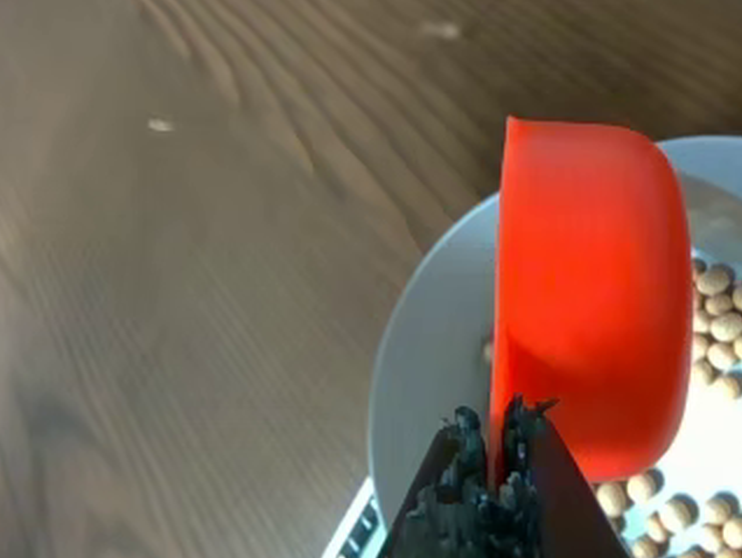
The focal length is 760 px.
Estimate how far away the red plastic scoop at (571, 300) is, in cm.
11.9
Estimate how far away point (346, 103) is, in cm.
34.7
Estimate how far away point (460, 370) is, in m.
0.213
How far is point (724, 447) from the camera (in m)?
0.186
